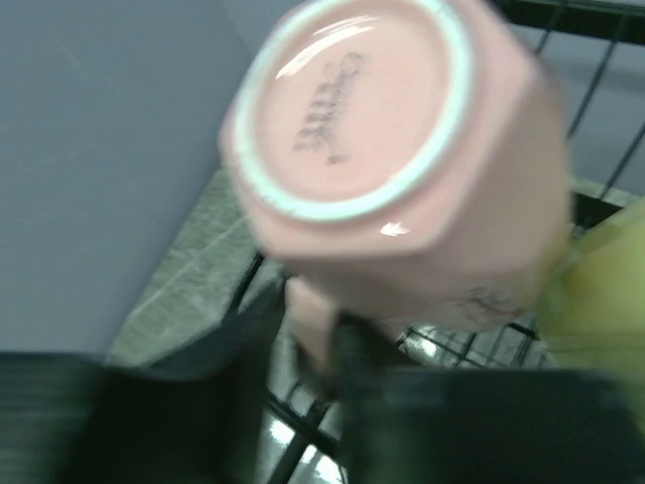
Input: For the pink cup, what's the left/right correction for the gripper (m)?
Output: 0.021 to the right
